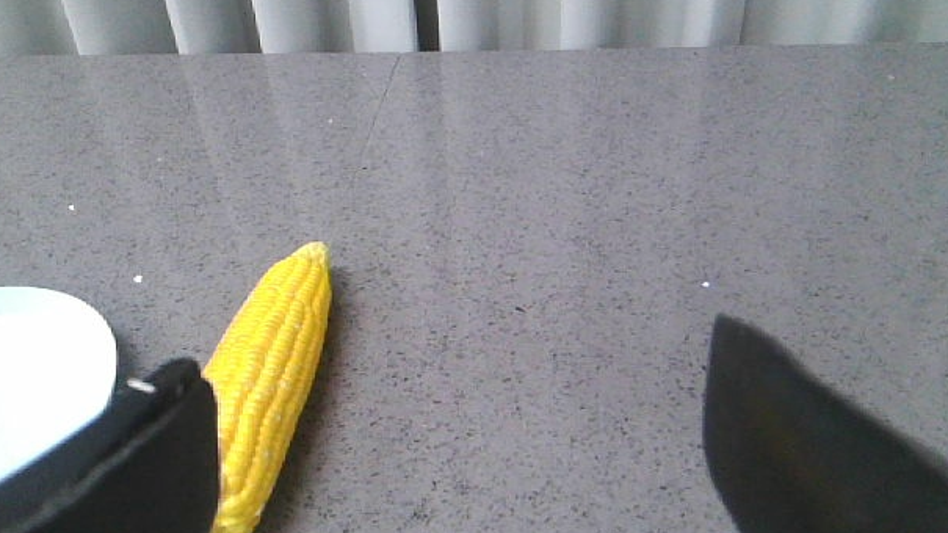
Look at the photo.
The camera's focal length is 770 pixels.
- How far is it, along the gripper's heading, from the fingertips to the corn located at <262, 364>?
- Roughly 195 mm
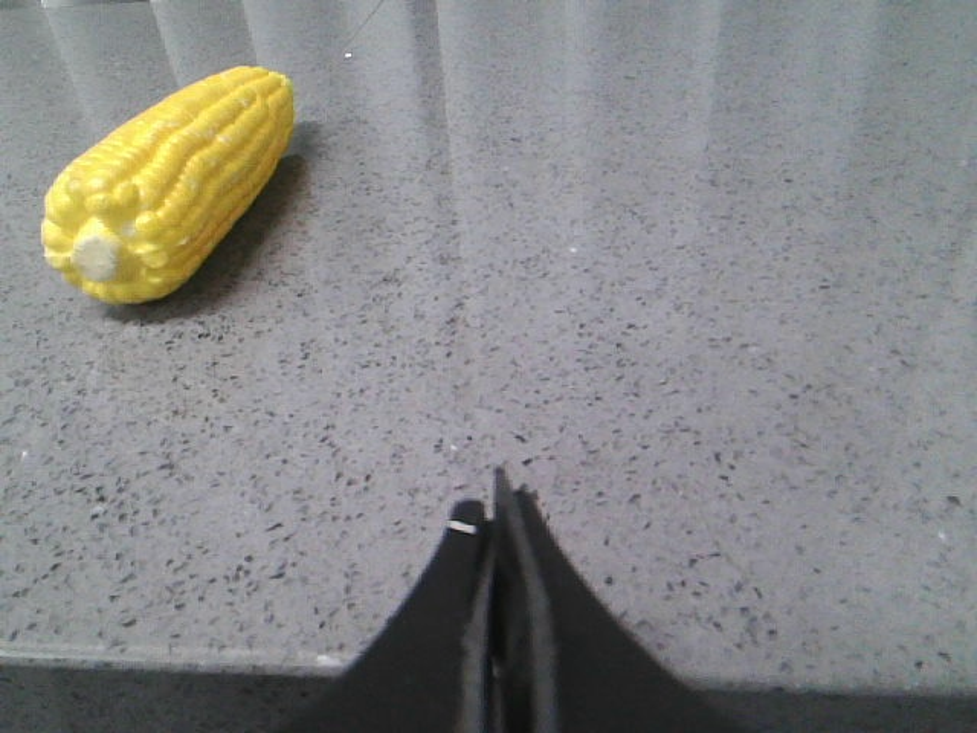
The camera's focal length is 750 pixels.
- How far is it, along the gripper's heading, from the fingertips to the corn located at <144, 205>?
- Roughly 133 mm
